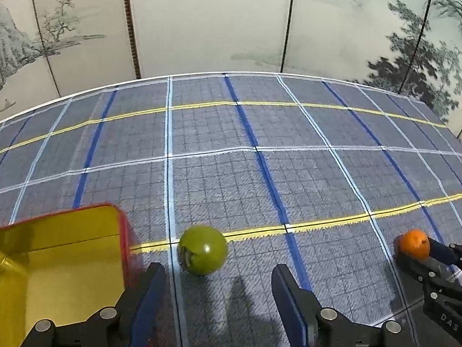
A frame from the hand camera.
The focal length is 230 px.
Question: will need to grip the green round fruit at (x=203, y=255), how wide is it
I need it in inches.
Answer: I'd say 1.4 inches.

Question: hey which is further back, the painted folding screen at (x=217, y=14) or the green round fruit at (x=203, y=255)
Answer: The painted folding screen sits farther back.

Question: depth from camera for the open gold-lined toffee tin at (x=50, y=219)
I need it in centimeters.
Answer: Close to 15.4 centimeters.

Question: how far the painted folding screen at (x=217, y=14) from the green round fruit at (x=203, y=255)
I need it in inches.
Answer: 27.9 inches or so.

